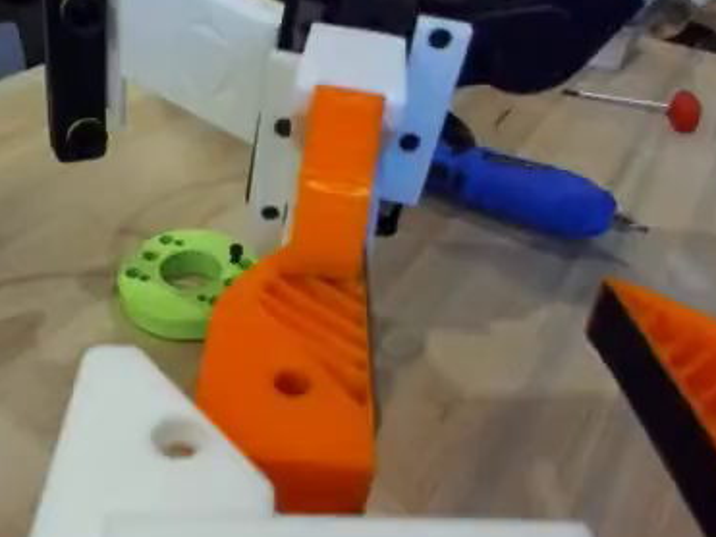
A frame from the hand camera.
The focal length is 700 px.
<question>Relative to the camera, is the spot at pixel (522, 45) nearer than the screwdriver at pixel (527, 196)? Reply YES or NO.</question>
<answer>YES</answer>
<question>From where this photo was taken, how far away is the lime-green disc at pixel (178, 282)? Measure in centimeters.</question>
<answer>43.4 cm</answer>
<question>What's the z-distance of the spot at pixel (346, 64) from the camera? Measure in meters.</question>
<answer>0.208 m</answer>
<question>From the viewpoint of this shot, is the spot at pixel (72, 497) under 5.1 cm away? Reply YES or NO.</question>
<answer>NO</answer>
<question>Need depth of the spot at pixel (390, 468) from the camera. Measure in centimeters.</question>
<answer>34.9 cm</answer>
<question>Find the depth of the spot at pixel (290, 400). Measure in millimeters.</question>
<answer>144 mm</answer>
